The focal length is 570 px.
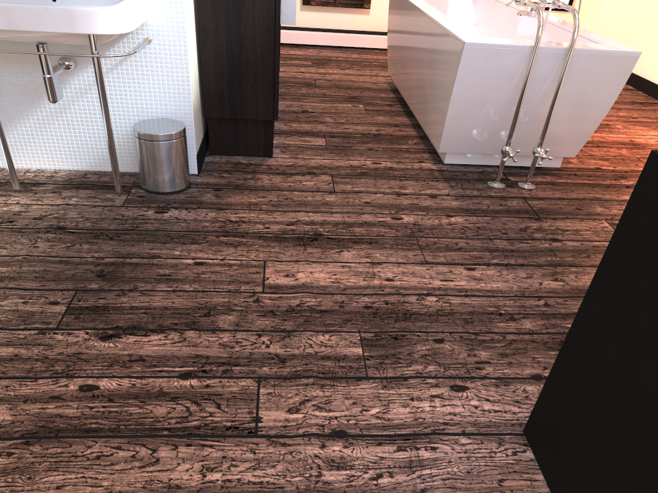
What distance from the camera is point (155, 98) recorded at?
98.4 inches

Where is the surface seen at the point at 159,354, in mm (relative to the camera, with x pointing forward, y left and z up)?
(1629, 484, -245)

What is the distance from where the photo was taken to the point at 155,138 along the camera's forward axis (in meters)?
2.35

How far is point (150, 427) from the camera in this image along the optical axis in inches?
55.5

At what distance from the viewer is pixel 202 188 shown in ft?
8.49

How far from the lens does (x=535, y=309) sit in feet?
6.36

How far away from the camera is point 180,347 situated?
1.66 meters

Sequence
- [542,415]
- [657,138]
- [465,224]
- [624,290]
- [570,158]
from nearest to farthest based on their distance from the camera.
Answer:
[624,290]
[542,415]
[465,224]
[570,158]
[657,138]

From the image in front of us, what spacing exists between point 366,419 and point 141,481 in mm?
562

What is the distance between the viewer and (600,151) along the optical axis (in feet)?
11.1

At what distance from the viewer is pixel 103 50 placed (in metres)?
2.37

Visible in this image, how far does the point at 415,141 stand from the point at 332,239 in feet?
4.37

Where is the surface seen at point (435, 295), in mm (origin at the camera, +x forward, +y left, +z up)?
(1970, -368, -91)

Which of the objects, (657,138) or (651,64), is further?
(651,64)

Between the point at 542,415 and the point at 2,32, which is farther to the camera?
the point at 2,32

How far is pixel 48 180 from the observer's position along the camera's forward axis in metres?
2.56

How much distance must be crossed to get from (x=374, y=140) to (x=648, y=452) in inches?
101

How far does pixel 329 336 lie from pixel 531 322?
2.22ft

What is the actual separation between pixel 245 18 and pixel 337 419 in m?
1.91

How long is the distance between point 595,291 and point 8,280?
1.76 metres

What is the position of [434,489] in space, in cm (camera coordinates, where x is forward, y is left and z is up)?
(132, -24, -51)

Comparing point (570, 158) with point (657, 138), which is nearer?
point (570, 158)

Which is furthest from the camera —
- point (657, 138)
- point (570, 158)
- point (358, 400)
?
point (657, 138)
